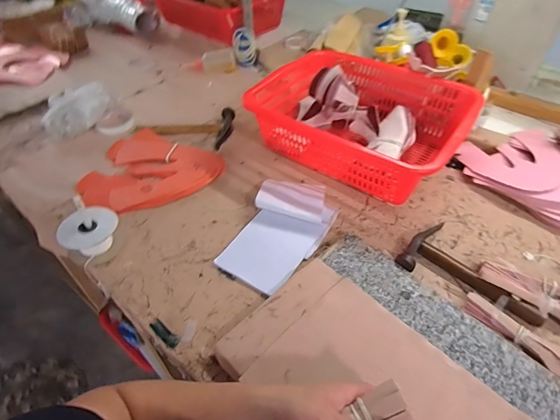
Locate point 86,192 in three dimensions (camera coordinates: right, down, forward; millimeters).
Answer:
(-373, -33, 684)

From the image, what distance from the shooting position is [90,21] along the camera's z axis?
1256mm

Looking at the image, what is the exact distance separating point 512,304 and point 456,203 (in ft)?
0.74

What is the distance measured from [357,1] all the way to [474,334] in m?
2.13

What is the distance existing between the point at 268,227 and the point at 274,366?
239 millimetres

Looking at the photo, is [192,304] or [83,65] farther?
[83,65]

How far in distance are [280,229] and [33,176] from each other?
1.757ft

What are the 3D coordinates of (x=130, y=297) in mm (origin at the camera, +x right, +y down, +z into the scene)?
(-234, 138, 556)

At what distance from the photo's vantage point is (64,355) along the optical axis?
1184mm

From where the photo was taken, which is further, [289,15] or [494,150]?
[289,15]

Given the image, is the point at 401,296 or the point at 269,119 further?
the point at 269,119

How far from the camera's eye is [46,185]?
2.381ft

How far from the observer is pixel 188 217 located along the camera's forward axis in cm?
67.1

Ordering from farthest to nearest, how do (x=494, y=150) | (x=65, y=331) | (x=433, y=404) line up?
(x=65, y=331) → (x=494, y=150) → (x=433, y=404)

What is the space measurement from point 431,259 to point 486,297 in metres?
0.10

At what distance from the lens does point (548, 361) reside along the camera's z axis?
1.533ft

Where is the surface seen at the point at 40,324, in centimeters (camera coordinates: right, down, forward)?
(-81.1, 38.9, 120.9)

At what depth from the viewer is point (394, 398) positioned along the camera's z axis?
1.166 ft

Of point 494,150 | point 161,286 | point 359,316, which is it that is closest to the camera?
point 359,316

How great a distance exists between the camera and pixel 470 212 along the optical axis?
2.203 ft

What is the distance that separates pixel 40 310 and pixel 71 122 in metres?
0.75

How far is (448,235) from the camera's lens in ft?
2.09

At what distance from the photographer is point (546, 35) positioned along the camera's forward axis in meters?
0.80
